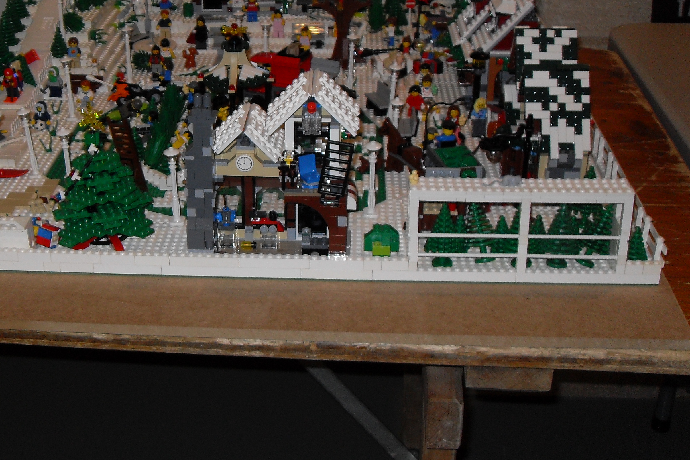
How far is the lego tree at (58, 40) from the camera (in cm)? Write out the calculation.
Opposite edges: (58, 27), (58, 58)
True size: about 4.0 cm
Size in pixels = 58 - 27 = 31 px
Focal length: about 1000 px
Distance from the camera = focal length * true size / size in pixels = 1000 * 4.0 / 31 = 129.0 cm
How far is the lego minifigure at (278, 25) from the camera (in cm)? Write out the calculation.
Opposite edges: (277, 10), (278, 37)
True size: about 4.1 cm
Size in pixels = sqrt((278 - 277)^2 + (37 - 10)^2) = 27 px
Distance from the camera = focal length * true size / size in pixels = 1000 * 4.1 / 27 = 151.9 cm
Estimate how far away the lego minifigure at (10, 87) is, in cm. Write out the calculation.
Opposite edges: (12, 67), (5, 103)
True size: about 4.7 cm
Size in pixels = sqrt((12 - 5)^2 + (103 - 67)^2) = 37 px
Distance from the camera = focal length * true size / size in pixels = 1000 * 4.7 / 37 = 127.0 cm
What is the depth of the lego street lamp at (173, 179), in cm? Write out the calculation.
Opposite edges: (171, 147), (174, 224)
True size: about 7.4 cm
Size in pixels = sqrt((174 - 171)^2 + (224 - 147)^2) = 77 px
Distance from the camera = focal length * true size / size in pixels = 1000 * 7.4 / 77 = 96.1 cm
